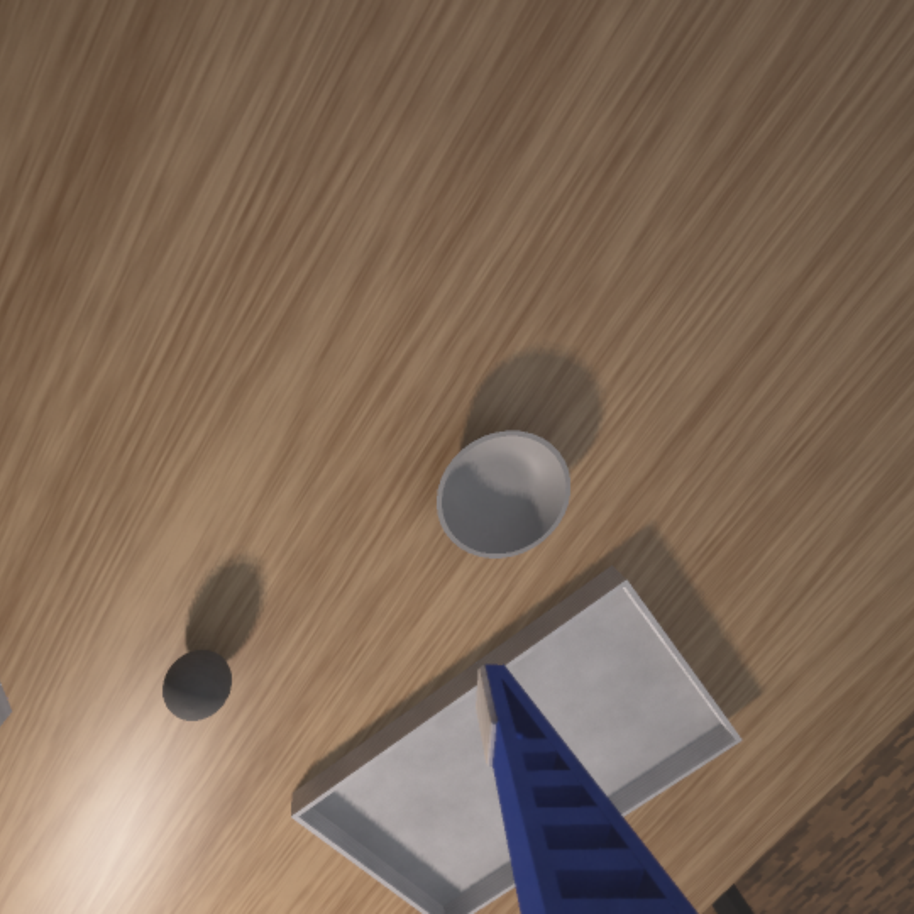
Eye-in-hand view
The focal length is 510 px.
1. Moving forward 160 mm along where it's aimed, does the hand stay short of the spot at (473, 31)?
yes
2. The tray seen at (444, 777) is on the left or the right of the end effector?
right
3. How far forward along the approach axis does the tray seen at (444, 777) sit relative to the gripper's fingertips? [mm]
175 mm
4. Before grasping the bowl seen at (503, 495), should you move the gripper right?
yes
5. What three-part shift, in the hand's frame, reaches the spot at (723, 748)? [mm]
right by 288 mm / down by 266 mm / forward by 187 mm
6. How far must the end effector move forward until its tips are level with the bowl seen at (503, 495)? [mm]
195 mm
